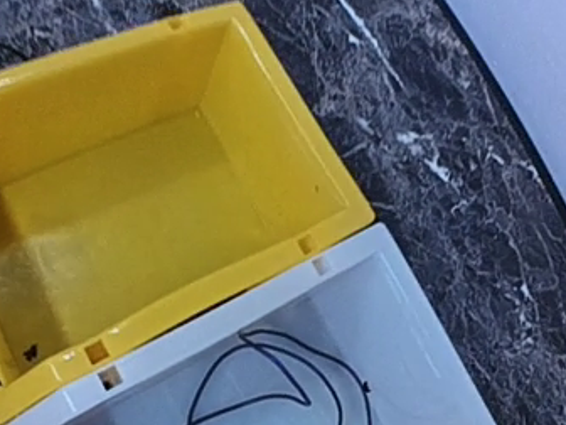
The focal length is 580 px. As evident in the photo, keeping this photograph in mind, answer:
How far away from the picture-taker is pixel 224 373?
26.6 centimetres

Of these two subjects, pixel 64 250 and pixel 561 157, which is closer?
pixel 64 250

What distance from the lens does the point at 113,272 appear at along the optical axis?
26.8 cm

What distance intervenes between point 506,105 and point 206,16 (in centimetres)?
27.5

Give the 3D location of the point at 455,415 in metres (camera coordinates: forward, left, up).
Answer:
(0.224, -0.073, -0.084)

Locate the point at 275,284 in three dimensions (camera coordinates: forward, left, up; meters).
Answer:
(0.211, 0.003, -0.026)

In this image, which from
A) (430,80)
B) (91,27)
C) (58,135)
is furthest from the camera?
(430,80)

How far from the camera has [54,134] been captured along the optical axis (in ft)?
0.828

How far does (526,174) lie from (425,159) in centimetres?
8.7

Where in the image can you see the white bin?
[428,363]

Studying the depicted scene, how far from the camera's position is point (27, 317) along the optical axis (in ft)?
0.806

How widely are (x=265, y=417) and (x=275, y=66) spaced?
0.532 feet

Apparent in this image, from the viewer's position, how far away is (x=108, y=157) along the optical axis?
0.289 m

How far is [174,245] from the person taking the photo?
11.12 inches

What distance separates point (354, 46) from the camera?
37.6 centimetres

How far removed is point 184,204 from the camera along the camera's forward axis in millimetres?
292

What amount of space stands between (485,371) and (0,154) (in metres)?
0.286

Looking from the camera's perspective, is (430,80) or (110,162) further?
(430,80)
